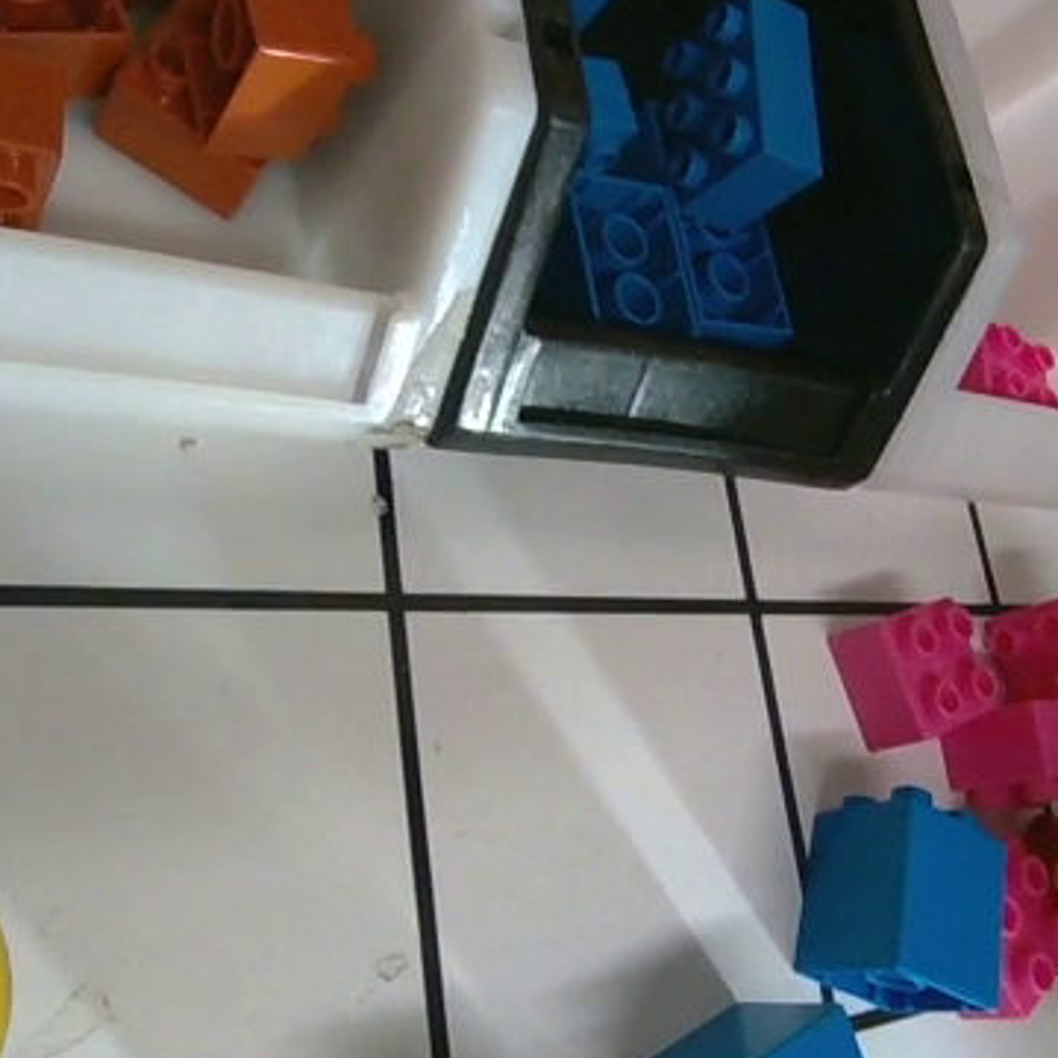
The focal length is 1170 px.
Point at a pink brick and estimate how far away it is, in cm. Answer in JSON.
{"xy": [918, 680], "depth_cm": 29.1}
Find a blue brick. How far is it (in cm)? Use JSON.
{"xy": [742, 130], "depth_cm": 26.8}
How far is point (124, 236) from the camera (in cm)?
23.1
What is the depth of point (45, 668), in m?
0.199
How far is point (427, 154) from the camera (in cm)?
20.5
